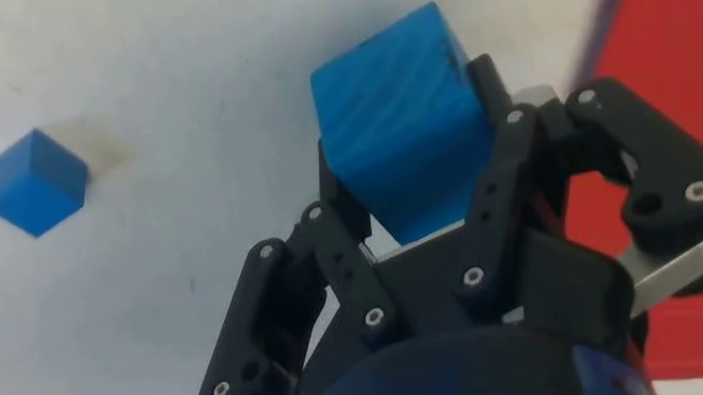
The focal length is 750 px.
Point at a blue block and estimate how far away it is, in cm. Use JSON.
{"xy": [36, 182], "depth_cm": 30.5}
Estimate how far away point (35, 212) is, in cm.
31.7
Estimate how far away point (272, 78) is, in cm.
31.5
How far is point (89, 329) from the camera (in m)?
0.427
